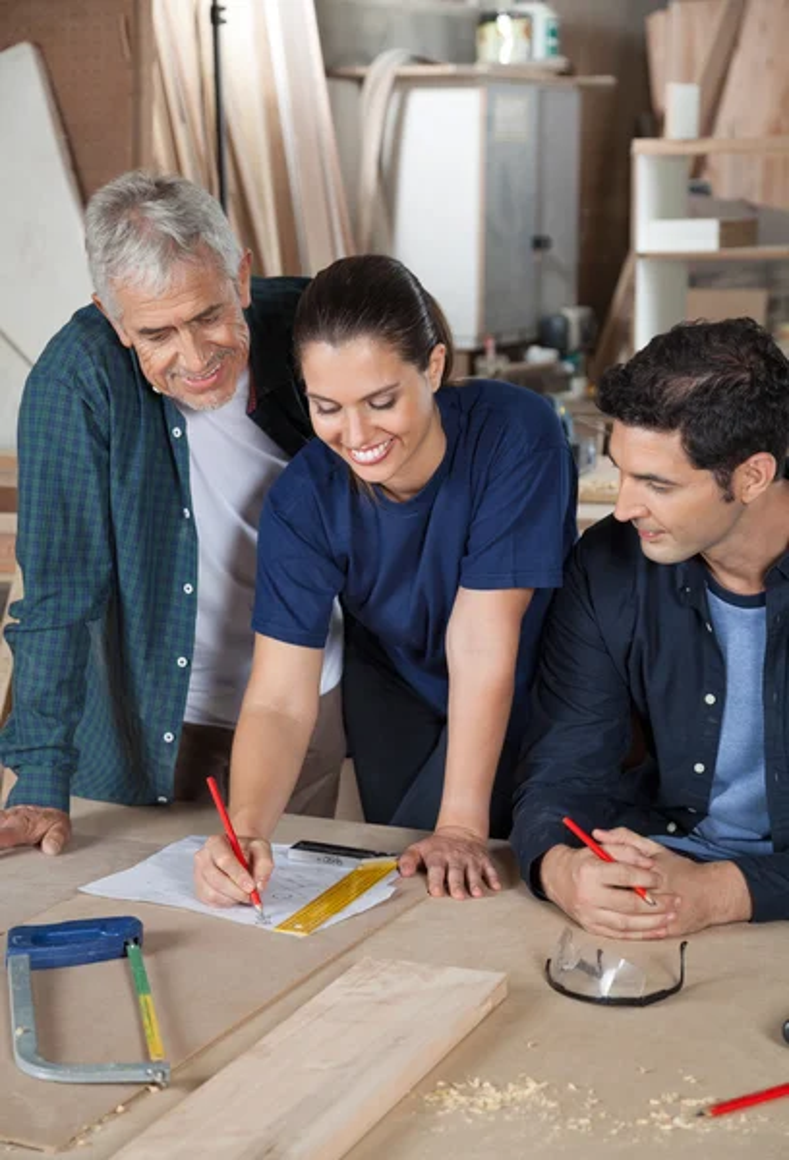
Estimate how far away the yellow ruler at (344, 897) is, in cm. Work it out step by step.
Edge pixels: (288, 934), (392, 858)
Actual span ≈ 15.5 cm
Span in the image = sqrt((392 - 288)^2 + (934 - 858)^2) = 129 px
Focal length ≈ 1570 px
Depth = focal length * actual span / span in the image = 1570 * 15.5 / 129 = 188.6 cm
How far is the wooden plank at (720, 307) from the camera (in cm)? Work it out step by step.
Edge pixels: (686, 301), (767, 307)
Actual span ≈ 33.6 cm
Span in the image = sqrt((767 - 686)^2 + (307 - 301)^2) = 81 px
Depth = focal length * actual span / span in the image = 1570 * 33.6 / 81 = 651.3 cm
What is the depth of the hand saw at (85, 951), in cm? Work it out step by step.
Edge pixels: (87, 919), (87, 1085)
Actual span ≈ 17.5 cm
Span in the image = 1085 - 919 = 166 px
Depth = focal length * actual span / span in the image = 1570 * 17.5 / 166 = 165.5 cm
